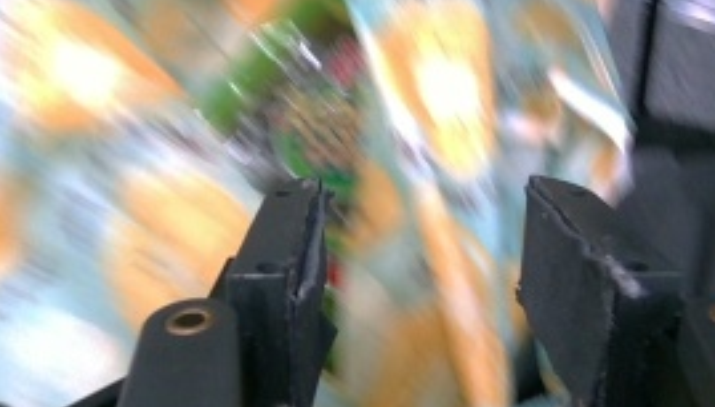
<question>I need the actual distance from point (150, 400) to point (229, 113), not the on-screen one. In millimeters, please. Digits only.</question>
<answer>185</answer>
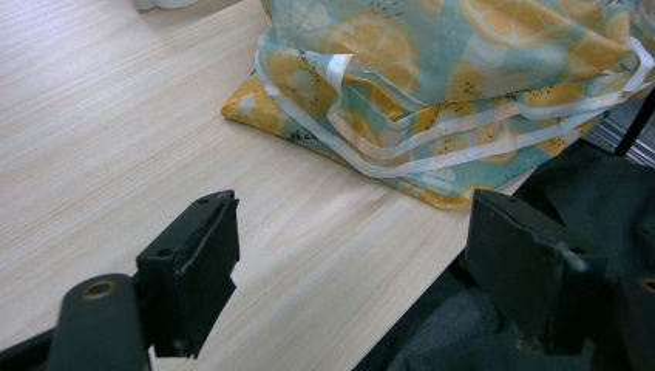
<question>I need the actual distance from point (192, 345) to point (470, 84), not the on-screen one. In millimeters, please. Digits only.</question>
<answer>149</answer>
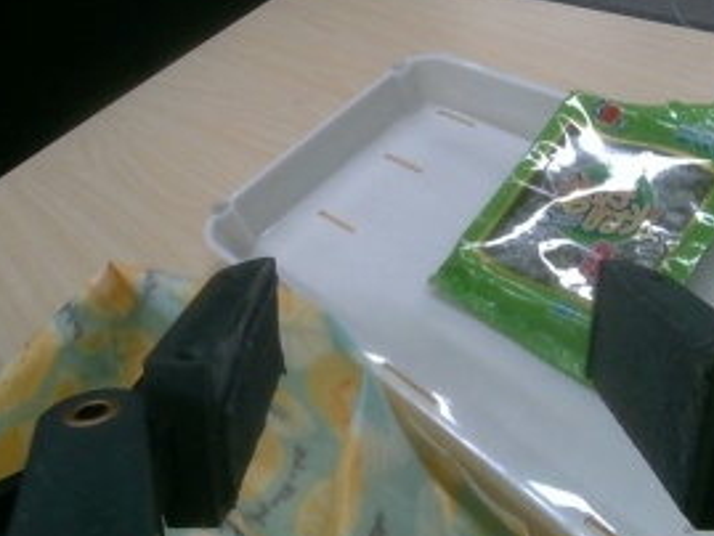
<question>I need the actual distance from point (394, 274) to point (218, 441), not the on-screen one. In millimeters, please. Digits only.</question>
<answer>262</answer>
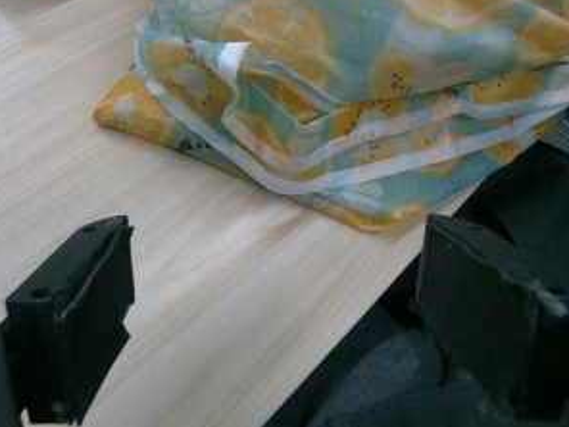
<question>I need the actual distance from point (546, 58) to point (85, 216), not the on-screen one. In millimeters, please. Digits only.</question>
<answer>189</answer>
